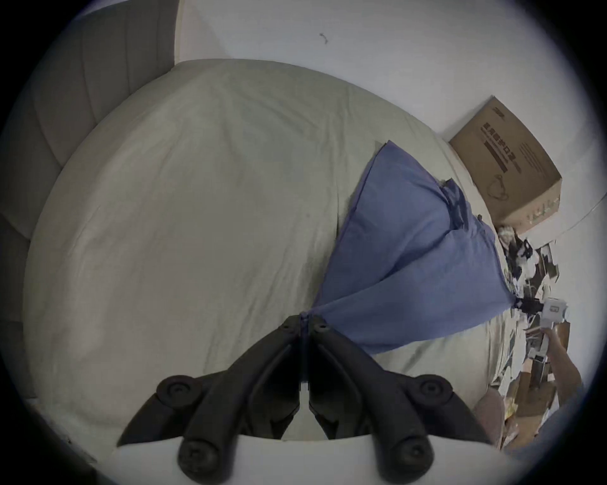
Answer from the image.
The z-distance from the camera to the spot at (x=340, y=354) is 0.07 m.
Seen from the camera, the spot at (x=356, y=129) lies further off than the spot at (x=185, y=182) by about 0.16 m.
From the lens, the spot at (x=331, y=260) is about 0.19 m away.
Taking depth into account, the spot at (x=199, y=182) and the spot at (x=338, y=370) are 0.22 m apart.
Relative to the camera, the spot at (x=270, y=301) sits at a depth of 0.16 m.
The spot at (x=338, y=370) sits 0.06 m from the camera.
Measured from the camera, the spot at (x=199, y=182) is 0.18 m away.
